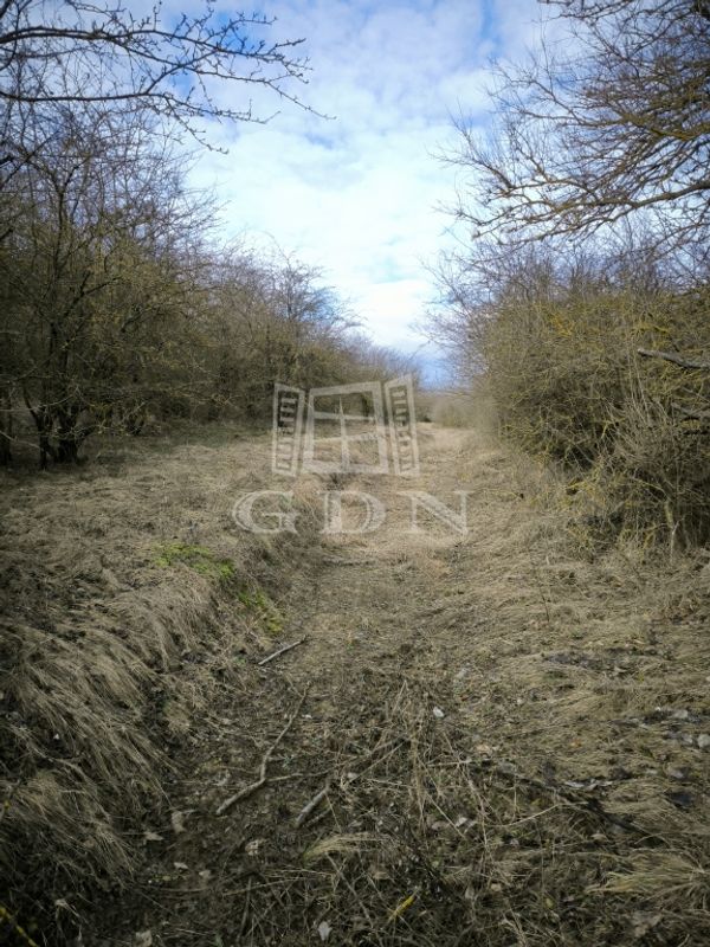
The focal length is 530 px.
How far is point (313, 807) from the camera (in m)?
2.467
